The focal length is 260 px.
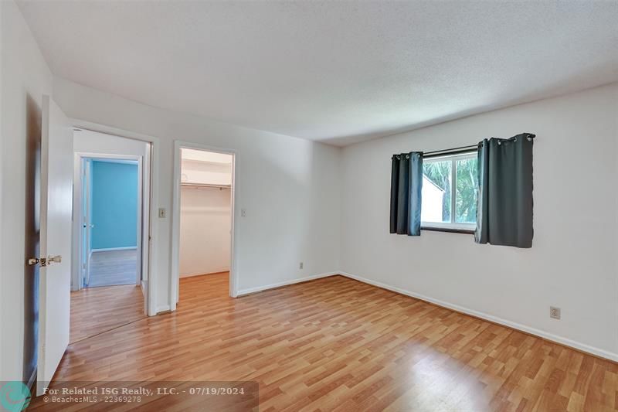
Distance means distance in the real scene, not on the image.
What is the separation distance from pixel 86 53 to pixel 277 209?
2784 millimetres

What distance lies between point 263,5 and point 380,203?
3.38 m

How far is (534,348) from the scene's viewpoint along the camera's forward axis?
2459 mm

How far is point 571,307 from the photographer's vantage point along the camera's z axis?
2510 mm

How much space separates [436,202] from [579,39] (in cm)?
225

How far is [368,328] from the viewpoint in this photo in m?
2.82

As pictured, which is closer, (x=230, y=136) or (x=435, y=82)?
(x=435, y=82)

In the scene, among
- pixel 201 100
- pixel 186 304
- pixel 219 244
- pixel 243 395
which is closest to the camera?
pixel 243 395

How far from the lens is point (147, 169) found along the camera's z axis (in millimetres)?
3281

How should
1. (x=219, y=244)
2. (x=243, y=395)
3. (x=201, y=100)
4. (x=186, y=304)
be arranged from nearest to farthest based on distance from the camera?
(x=243, y=395), (x=201, y=100), (x=186, y=304), (x=219, y=244)

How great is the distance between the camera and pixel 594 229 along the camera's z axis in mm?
2404

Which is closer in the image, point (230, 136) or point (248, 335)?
point (248, 335)

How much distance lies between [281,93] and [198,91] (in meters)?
0.83

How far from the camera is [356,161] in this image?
4.75m

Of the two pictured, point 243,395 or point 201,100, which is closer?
point 243,395

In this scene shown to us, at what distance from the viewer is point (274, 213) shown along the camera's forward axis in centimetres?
416

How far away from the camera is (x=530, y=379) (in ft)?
6.56

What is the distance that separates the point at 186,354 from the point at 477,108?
151 inches

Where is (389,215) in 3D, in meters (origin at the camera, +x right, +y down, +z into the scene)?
(1.28, 0.15, 4.16)

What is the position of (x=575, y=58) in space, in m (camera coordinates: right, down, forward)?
(1.96, -1.09, 1.94)

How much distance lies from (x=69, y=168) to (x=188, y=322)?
187 centimetres

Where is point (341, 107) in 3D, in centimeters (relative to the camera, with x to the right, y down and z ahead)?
(37, -111, 299)

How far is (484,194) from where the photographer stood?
297cm
